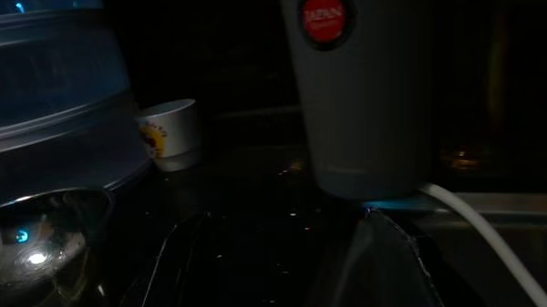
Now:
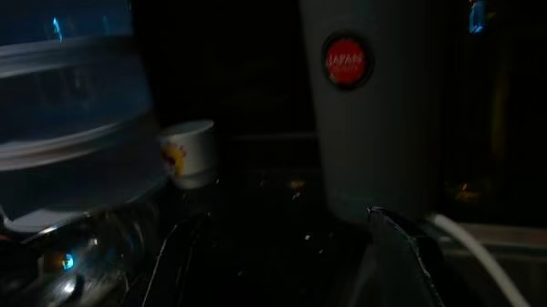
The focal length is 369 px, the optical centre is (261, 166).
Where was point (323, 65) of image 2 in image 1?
[300, 22]
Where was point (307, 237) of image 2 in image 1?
[293, 214]
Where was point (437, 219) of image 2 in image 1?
[431, 189]
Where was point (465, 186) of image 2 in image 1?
[462, 153]
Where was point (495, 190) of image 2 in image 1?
[494, 156]
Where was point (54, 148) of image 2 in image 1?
[21, 131]
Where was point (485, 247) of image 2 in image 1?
[484, 217]
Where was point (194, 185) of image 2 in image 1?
[178, 167]
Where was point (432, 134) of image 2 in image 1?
[423, 96]
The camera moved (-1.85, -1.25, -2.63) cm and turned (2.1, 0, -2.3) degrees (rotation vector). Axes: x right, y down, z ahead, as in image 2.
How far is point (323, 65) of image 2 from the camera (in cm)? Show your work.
Same point in image 1: (300, 22)
Lens distortion: small
With the camera's turn undone = (300, 22) rotated by (-2.1, 0, 2.3) degrees = (305, 39)
Shift in y = 39 - 65 = -26 px
Pixels from centre = 39 - 166 = -127 px
Depth = (focal length × move down - pixels from centre × move ahead) / shift = (369 × (-1.25) - (-127) × (-2.63)) / (-26) = (-461.25 - 334.01) / (-26) = -795.26 / (-26) = 30.6 cm
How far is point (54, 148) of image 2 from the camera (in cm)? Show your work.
Same point in image 1: (21, 131)
Lens distortion: small
With the camera's turn undone = (21, 131) rotated by (-2.1, 0, 2.3) degrees = (23, 135)
Shift in x = 23 - 54 = -31 px
Pixels from centre = 23 - 261 = -238 px
Depth = (focal length × move right - pixels from centre × move ahead) / shift = (369 × (-1.85) - (-238) × (-2.63)) / (-31) = (-682.65 - 625.94) / (-31) = -1308.59 / (-31) = 42.2 cm
